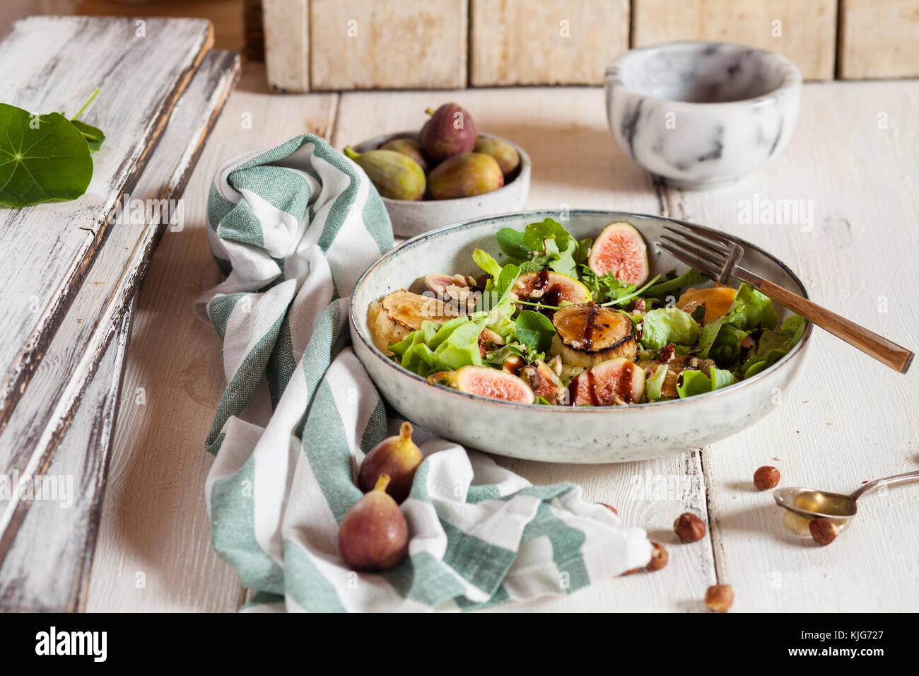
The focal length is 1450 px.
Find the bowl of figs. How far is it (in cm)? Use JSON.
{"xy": [443, 171], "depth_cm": 91.9}
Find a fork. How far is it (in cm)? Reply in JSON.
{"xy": [728, 266], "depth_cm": 77.6}
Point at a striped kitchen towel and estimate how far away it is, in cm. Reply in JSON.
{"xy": [342, 418], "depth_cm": 70.5}
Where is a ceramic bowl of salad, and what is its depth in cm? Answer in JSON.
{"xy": [570, 339], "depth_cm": 73.1}
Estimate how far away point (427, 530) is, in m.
0.646
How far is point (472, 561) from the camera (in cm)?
64.2
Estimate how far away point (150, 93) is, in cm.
95.9
